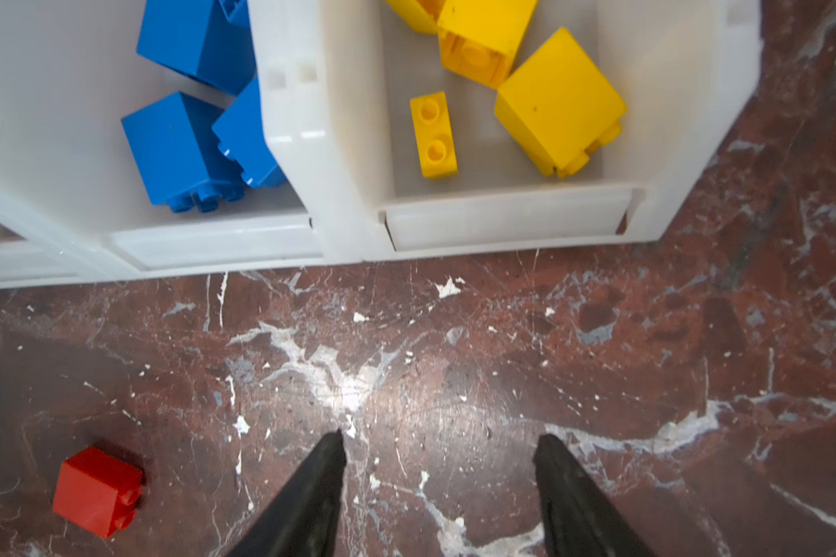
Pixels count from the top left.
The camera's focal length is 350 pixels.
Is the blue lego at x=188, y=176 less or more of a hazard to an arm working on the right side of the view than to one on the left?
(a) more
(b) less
b
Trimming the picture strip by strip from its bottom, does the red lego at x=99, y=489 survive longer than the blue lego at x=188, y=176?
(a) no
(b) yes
a
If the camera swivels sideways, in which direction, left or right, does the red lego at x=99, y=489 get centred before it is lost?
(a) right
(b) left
b
